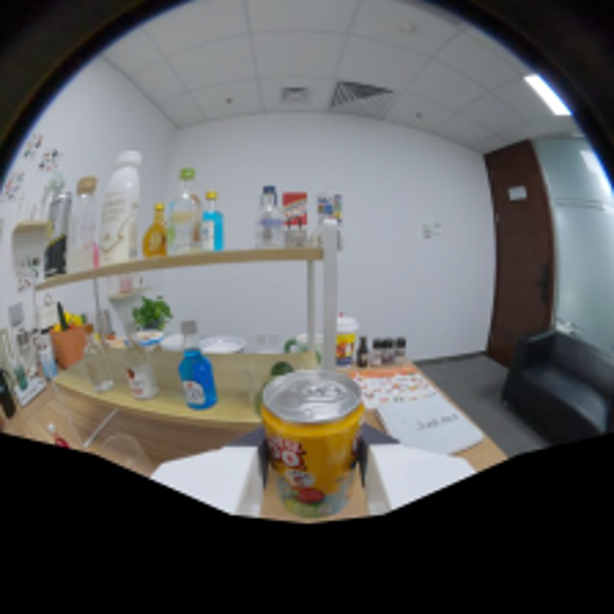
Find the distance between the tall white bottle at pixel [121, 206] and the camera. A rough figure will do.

19 centimetres.

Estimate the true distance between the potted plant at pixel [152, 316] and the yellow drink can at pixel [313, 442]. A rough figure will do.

Straight line: 157 centimetres.

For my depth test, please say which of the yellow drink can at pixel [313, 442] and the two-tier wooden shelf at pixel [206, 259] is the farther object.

Looks like the two-tier wooden shelf.

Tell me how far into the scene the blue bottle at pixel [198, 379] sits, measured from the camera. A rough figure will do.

Somewhere near 23 centimetres.

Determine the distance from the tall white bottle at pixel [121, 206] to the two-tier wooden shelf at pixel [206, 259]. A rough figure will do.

Approximately 15 centimetres.

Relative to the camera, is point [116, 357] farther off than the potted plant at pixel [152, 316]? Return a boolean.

false

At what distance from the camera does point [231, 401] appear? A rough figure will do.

It's 26 centimetres away.

